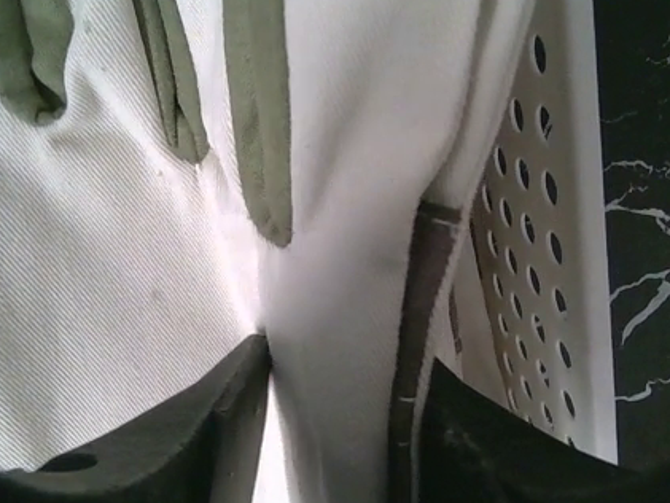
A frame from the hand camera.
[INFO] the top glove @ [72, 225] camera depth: 17.7 cm
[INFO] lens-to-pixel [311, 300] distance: 11.0 cm
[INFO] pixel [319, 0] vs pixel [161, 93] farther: pixel [161, 93]
